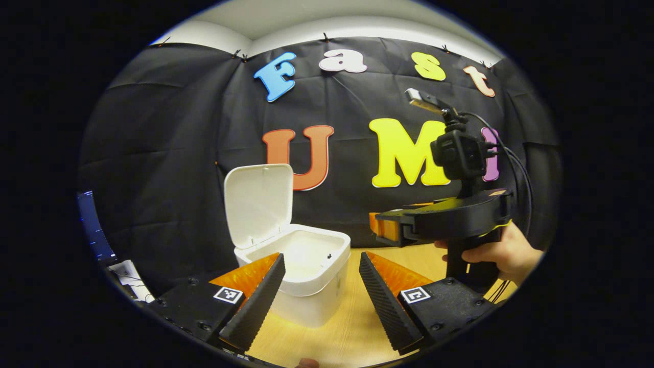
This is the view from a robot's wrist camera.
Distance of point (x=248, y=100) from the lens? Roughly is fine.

25 inches

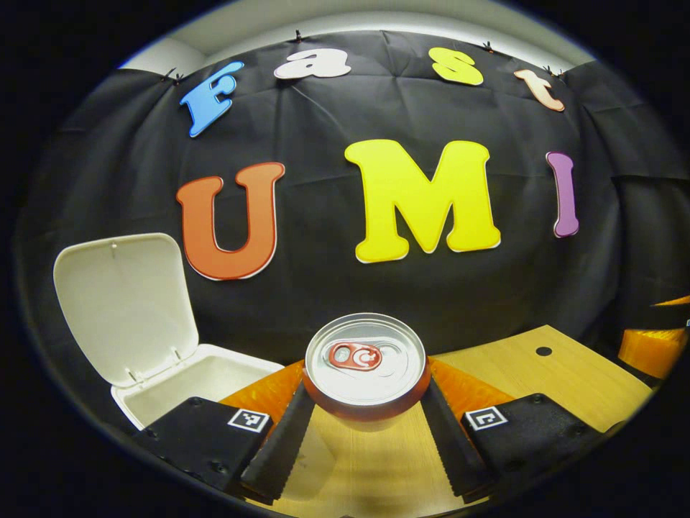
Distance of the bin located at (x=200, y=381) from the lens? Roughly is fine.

9 inches

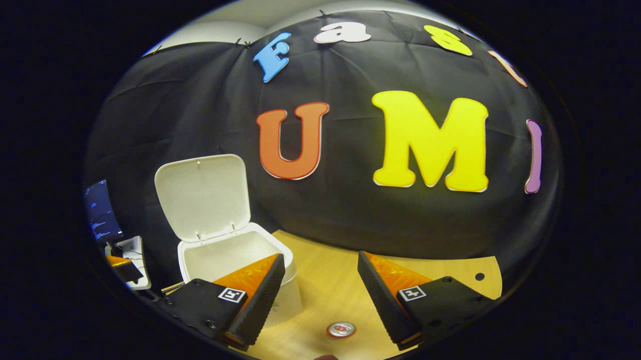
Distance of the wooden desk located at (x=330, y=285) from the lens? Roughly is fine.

17 inches

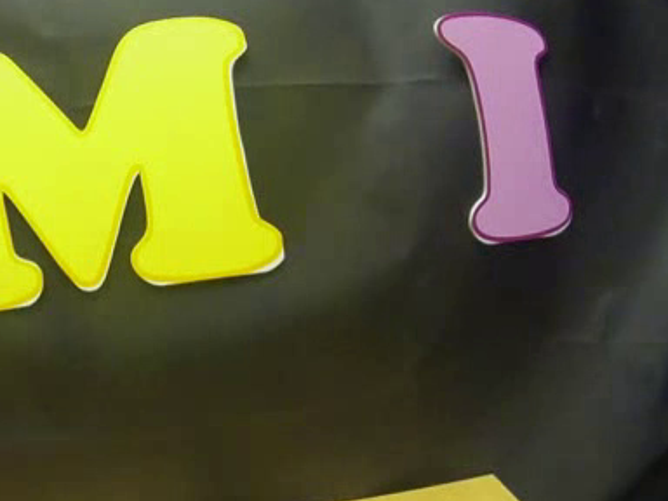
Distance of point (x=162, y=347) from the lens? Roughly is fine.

22 inches

